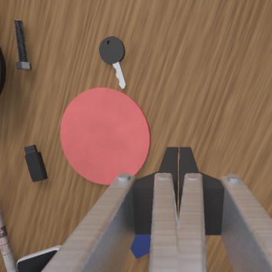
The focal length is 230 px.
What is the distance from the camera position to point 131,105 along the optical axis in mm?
234

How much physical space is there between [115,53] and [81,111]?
0.070 metres

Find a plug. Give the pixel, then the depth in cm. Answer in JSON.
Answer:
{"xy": [35, 164], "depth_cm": 28.3}

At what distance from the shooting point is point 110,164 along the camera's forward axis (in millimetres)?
252

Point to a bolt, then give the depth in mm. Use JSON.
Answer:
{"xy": [22, 47], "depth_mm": 269}

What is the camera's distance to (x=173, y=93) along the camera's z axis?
22.0 cm

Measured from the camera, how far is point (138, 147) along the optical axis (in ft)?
0.778

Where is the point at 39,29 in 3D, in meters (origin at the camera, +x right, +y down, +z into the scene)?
(-0.100, -0.114, 0.267)

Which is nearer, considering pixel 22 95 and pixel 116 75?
pixel 116 75

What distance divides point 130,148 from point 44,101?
11.4 centimetres

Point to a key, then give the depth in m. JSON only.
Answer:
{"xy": [113, 56], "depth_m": 0.235}

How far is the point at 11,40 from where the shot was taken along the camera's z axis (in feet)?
0.929

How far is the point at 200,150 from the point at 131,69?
0.349 feet

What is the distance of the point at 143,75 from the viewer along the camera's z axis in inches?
9.04

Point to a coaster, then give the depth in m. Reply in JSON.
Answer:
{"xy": [105, 134], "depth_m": 0.249}

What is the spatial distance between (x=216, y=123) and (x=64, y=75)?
0.169m

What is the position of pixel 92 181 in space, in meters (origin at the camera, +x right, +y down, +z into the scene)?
(-0.046, 0.050, 0.263)

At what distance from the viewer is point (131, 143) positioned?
23.9cm

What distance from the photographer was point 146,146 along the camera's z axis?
0.234m

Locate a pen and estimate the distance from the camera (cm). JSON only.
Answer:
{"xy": [1, 233], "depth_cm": 31.5}
